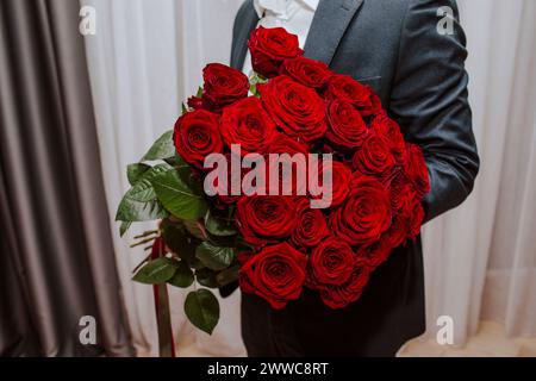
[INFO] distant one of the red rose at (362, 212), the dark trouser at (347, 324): dark trouser
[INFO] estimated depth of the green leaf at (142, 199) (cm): 114
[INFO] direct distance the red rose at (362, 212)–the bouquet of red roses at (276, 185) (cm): 13
